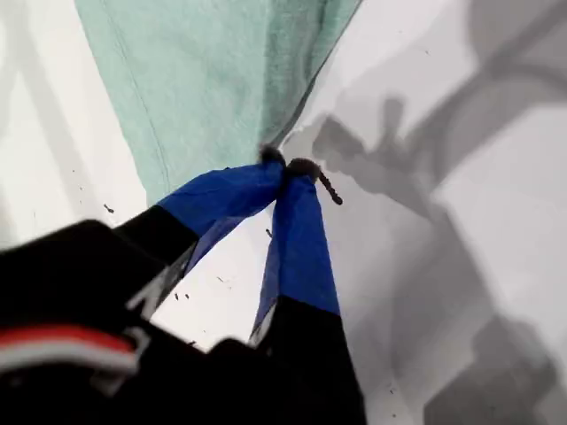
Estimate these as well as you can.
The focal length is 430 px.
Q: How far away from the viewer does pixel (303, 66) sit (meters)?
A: 0.158 m
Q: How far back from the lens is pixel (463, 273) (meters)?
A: 0.145 m
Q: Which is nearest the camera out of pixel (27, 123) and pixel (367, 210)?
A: Pixel (367, 210)
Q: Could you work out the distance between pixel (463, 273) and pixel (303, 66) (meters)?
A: 0.091 m
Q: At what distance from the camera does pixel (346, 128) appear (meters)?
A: 0.160 m
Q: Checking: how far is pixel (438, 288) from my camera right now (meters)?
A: 0.152 m
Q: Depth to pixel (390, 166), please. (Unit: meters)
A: 0.153 m
